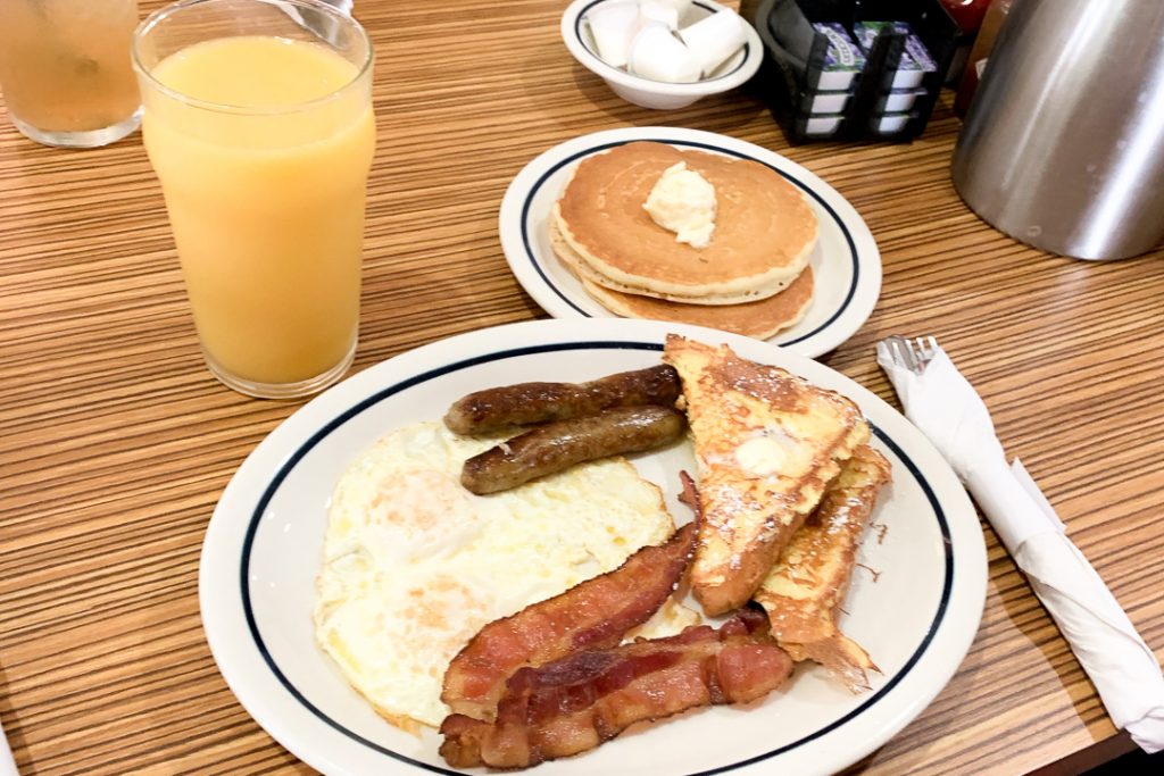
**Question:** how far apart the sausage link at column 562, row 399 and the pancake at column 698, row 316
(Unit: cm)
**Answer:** 10.3cm

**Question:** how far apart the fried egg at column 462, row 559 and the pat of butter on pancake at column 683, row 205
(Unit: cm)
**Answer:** 22.5cm

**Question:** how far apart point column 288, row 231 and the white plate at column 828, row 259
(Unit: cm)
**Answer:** 27.7cm

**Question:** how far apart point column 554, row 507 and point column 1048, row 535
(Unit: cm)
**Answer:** 19.5cm

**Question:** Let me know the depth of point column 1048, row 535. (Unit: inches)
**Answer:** 23.8in

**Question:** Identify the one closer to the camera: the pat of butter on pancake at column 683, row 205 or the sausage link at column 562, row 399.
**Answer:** the sausage link

